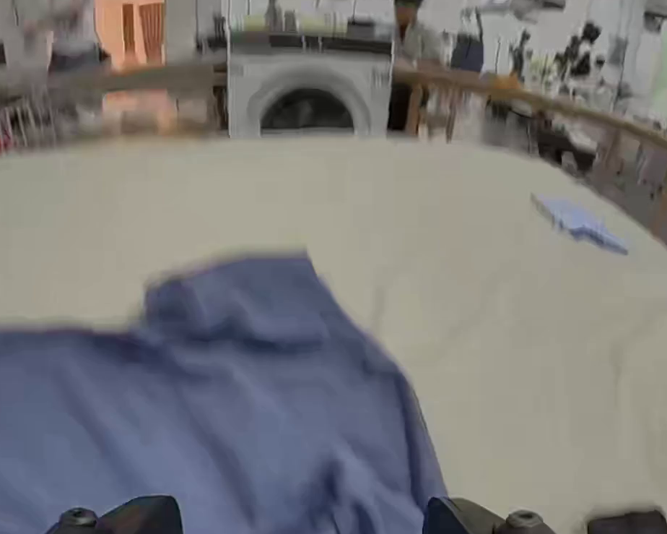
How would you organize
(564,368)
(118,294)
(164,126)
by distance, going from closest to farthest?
(564,368) < (118,294) < (164,126)

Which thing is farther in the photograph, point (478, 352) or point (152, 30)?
point (152, 30)

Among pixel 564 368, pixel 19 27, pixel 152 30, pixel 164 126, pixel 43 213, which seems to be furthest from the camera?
pixel 152 30

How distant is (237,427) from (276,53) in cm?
140.0

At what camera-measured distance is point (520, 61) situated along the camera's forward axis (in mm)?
5688

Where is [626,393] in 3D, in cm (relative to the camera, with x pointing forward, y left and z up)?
(31.7, -28.4, -11.0)

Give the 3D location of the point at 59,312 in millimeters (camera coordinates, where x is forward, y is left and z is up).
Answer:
(350, 274, -39)

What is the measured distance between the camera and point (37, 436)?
0.234 meters

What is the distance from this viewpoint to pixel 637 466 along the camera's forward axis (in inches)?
9.73

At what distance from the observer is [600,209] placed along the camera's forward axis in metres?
0.786

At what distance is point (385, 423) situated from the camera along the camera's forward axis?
0.271 metres

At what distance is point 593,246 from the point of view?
600mm

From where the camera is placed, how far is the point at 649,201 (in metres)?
3.480

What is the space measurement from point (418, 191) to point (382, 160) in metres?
0.175

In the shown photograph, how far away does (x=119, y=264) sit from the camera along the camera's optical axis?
1.421ft

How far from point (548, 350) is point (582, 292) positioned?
156 mm

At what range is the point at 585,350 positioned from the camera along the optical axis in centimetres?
36.8

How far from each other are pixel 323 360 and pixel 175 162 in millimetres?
626

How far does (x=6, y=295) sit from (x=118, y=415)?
0.250m

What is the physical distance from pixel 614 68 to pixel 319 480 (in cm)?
723.3

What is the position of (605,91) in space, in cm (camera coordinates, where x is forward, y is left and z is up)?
(341.7, -277.1, 186.0)

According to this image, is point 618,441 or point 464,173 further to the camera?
point 464,173

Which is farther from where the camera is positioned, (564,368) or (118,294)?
(118,294)
